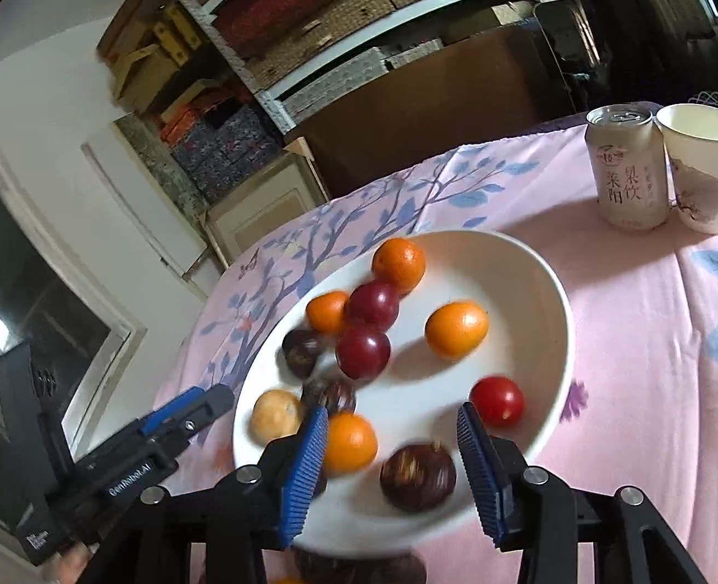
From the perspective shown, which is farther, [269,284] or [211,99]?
[211,99]

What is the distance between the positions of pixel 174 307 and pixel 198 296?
0.137m

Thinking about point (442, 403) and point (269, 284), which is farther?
point (269, 284)

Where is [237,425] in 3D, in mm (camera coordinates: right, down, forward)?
(-100, 104, 243)

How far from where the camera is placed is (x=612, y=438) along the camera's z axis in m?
0.122

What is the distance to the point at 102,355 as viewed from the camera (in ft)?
3.564

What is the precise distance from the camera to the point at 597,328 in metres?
0.169

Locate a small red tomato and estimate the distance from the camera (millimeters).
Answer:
(496, 400), 148 millimeters

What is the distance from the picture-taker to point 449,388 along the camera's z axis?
7.83 inches

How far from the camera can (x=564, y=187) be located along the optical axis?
0.280 m

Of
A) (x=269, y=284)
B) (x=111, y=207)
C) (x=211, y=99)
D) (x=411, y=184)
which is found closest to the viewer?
(x=411, y=184)

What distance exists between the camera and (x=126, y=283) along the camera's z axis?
1.168 meters

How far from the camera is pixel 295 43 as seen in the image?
0.873 metres

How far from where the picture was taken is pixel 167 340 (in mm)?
1264

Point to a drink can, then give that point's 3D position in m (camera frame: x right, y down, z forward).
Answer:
(629,168), at (0.183, -0.093, 0.168)

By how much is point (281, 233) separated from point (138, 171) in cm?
113.2

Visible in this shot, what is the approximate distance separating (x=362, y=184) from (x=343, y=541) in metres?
1.140

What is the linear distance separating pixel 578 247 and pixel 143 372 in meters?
1.420

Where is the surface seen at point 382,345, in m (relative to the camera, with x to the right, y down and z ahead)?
(0.016, 0.036, 0.225)

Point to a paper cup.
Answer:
[704,165]

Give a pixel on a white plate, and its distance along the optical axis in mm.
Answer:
[533,302], 190 mm

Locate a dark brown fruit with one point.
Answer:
[418,475]
